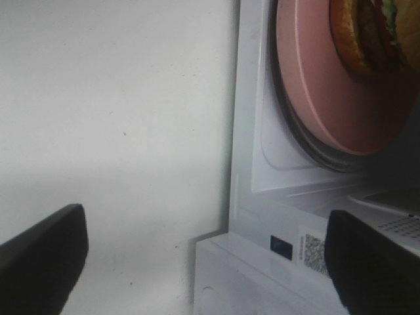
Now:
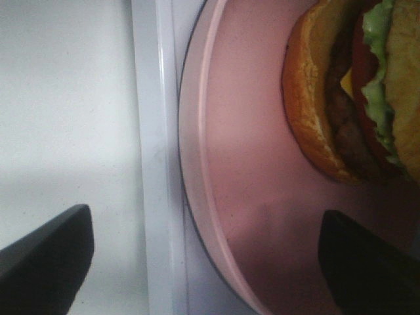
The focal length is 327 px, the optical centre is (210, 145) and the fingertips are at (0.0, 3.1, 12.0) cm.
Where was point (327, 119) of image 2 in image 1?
[357, 22]
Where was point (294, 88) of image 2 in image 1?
[339, 2]
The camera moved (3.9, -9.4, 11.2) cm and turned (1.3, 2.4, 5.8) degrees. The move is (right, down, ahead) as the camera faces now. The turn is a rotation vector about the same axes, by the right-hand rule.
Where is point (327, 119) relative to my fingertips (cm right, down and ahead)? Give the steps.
Same point in image 1: (357, 22)
Lens distortion: small
With the camera's turn undone = (357, 22) rotated by (-1.3, -2.4, -5.8) degrees = (327, 19)
Shift in y = 19 - 119 = -100 px
Pixels from centre = 19 - 145 = -126 px
Depth = (focal length * move down - pixels from centre * move ahead) / shift = (327 * (-9.4) - (-126) * 11.2) / (-100) = (-3073.8 - (-1411.2)) / (-100) = -1662.6 / (-100) = 16.6 cm
Right of the camera = (x - centre x) * depth / focal length = (327 - 210) * 16.6 / 327 = 5.9 cm
Down from the camera = (y - centre y) * depth / focal length = (119 - 145) * 16.6 / 327 = -1.3 cm
Offset = (right, down, depth) - fingertips = (5.9, -1.3, 16.6) - (0.0, 3.1, 12.0) = (5.9, -4.4, 4.6) cm
Between the fingers? no
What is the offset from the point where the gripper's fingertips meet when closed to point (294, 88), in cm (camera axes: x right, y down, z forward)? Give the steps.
Same point in image 1: (339, 2)
Lens distortion: small
With the camera's turn undone = (339, 2) rotated by (-1.3, -2.4, -5.8) degrees = (308, 1)
Shift in y = 1 - 88 = -87 px
Pixels from centre = 1 - 145 = -144 px
Depth = (focal length * move down - pixels from centre * move ahead) / shift = (327 * (-9.4) - (-144) * 11.2) / (-87) = (-3073.8 - (-1612.8)) / (-87) = -1461 / (-87) = 16.8 cm
Right of the camera = (x - centre x) * depth / focal length = (294 - 210) * 16.8 / 327 = 4.3 cm
Down from the camera = (y - centre y) * depth / focal length = (88 - 145) * 16.8 / 327 = -2.9 cm
Offset = (right, down, depth) - fingertips = (4.3, -2.9, 16.8) - (0.0, 3.1, 12.0) = (4.3, -6.0, 4.8) cm
Between the fingers? no
